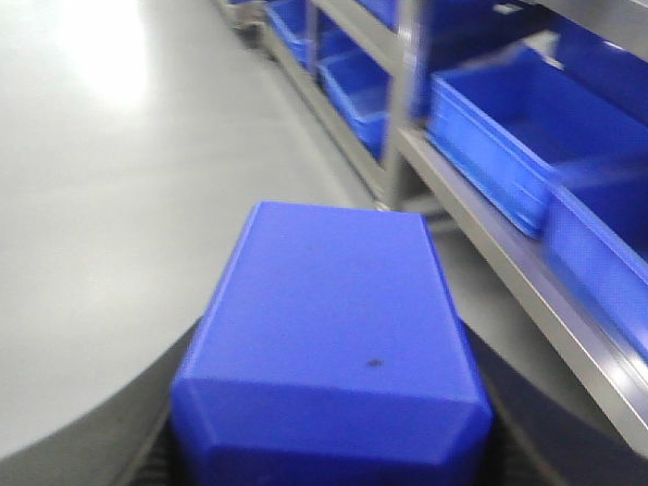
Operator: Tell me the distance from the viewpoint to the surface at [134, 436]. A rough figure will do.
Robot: 0.08 m
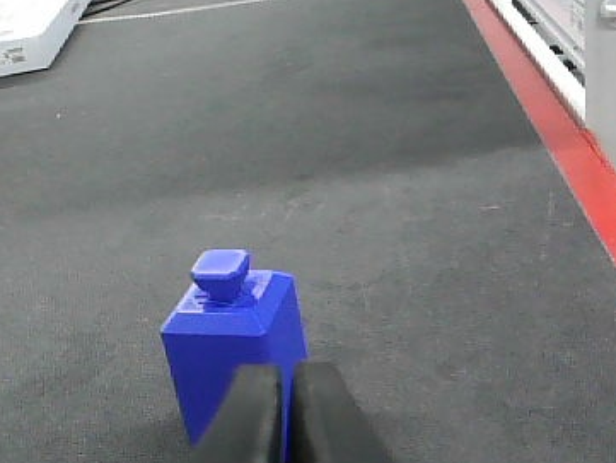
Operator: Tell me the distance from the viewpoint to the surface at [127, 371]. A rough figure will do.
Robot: 0.44 m
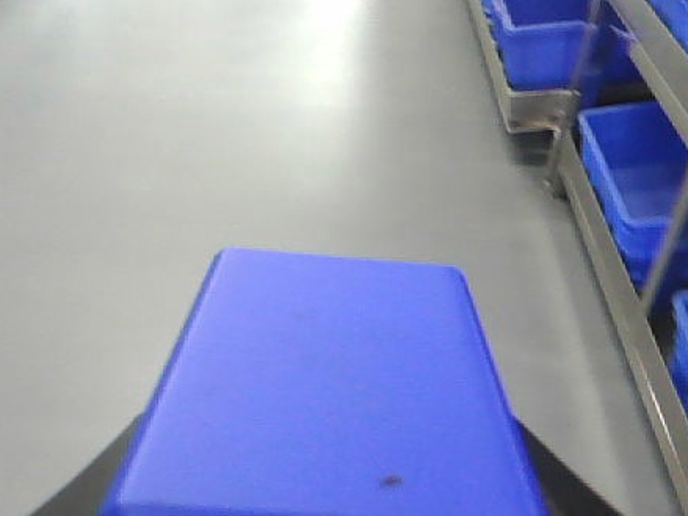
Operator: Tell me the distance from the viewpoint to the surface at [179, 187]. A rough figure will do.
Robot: 1.98 m
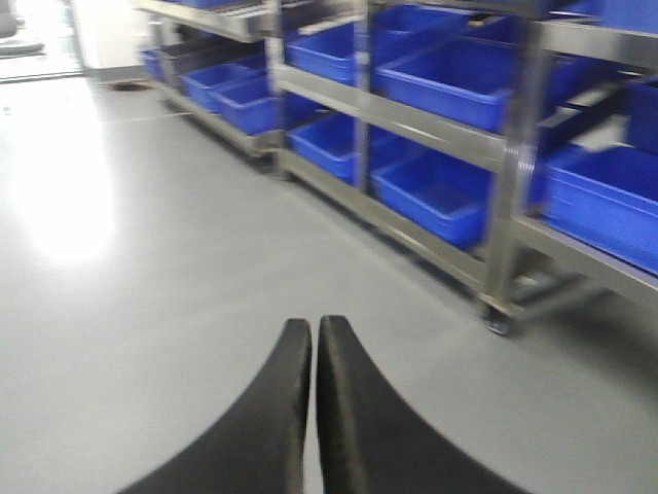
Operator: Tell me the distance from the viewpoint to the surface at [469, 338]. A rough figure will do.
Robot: 1.52 m
